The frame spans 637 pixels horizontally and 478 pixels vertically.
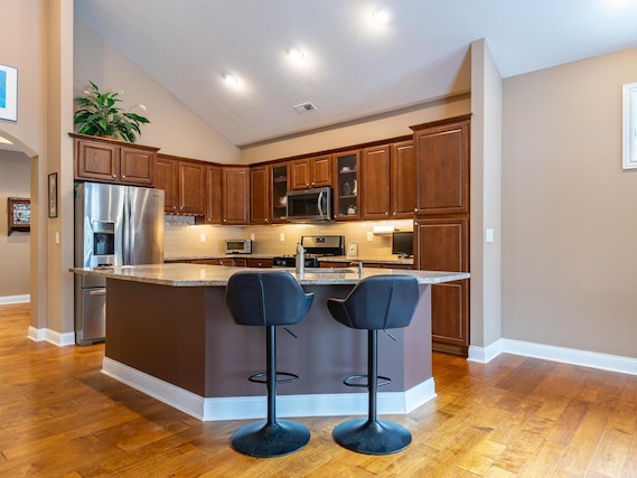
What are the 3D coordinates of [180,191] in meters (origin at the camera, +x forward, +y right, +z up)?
(5.95, -1.97, 0.67)

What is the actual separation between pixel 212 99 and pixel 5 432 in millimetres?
4855

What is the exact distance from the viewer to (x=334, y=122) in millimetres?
5725

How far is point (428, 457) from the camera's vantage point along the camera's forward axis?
2113mm

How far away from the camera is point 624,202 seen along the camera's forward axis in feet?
11.5

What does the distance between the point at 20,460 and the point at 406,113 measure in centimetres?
471

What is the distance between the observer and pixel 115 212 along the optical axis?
4.63 meters

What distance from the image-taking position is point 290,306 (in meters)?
2.16

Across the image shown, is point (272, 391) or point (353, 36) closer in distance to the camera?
point (272, 391)

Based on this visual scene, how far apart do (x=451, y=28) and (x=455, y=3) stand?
0.88 ft

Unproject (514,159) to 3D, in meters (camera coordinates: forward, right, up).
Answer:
(4.12, 1.96, 0.79)

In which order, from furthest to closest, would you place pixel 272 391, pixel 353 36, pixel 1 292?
pixel 1 292 > pixel 353 36 > pixel 272 391

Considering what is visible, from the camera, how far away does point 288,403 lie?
2.61 meters

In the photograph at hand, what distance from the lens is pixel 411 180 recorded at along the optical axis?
4626 mm

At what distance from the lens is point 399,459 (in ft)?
6.86

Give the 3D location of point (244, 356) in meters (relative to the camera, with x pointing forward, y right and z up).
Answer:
(2.60, -0.46, -0.74)

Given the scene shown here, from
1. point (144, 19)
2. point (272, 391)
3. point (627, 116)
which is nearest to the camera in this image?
point (272, 391)

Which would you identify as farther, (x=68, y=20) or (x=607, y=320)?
(x=68, y=20)

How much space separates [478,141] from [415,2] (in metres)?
1.33

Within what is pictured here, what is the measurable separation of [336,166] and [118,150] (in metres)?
2.62

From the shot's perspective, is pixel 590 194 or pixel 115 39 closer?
pixel 590 194

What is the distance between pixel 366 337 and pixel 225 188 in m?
4.37

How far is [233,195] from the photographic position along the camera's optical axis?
6443 millimetres
